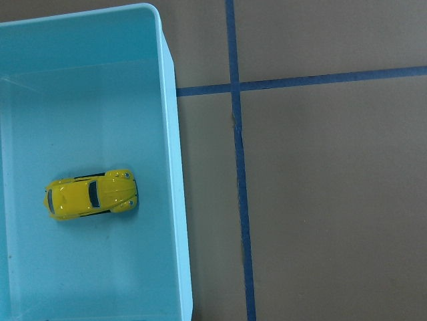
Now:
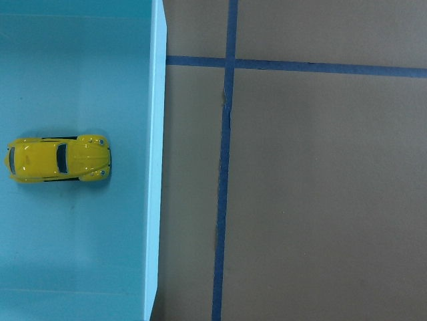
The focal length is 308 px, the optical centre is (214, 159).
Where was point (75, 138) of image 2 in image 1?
[103, 174]
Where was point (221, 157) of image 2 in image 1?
[237, 175]
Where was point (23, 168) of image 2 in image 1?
[61, 207]
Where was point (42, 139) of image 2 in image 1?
[74, 179]
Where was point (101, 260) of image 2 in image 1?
[139, 284]
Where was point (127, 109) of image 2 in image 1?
[146, 142]
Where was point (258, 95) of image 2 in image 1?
[265, 113]
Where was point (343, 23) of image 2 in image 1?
[338, 34]
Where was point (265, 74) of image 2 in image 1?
[270, 93]
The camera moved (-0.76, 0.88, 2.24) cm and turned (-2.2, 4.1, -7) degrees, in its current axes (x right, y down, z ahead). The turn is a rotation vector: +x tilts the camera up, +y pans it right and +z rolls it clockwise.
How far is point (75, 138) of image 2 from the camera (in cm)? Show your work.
Same point in image 1: (103, 174)
Lens distortion: small
Without the rotation = (103, 174) rotated by (2.2, -4.1, 7) degrees = (77, 147)
Shift in y = 147 - 138 = 9 px, too small to triangulate
Depth by eye ≈ 33.1 cm
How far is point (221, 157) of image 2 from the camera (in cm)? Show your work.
Same point in image 1: (237, 175)
Lens distortion: small
Without the rotation = (237, 175) rotated by (2.2, -4.1, 7) degrees = (214, 164)
Shift in x = 214 - 221 = -7 px, too small to triangulate
Depth by eye ≈ 34.3 cm
